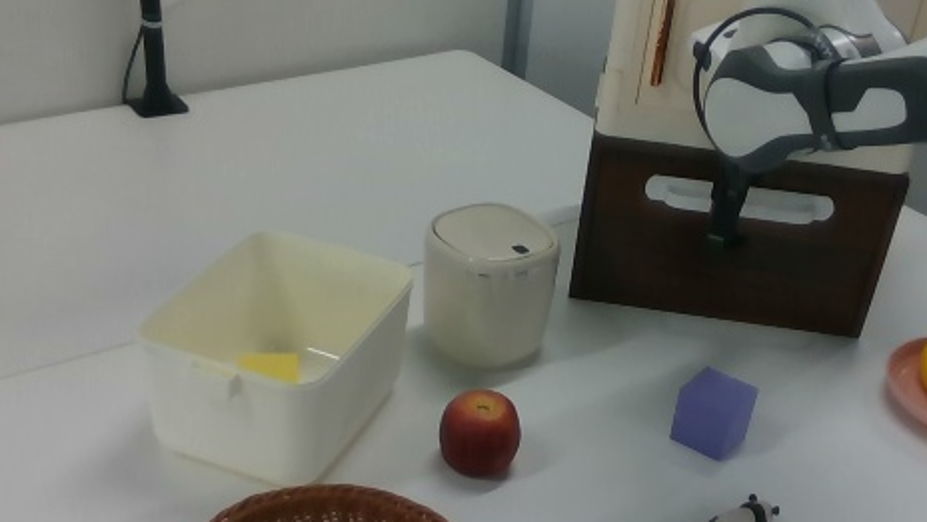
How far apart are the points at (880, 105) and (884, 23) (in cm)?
17.4
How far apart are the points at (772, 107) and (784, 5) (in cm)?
12.6
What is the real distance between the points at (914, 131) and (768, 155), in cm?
14.9
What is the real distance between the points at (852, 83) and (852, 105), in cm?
1.6
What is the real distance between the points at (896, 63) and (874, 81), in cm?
2.0
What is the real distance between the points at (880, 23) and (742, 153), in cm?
15.6
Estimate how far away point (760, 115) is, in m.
0.962
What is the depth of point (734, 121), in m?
0.984
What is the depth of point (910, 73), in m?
0.838
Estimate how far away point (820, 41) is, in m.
0.991
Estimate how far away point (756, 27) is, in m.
1.058
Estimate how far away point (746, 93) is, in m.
0.968
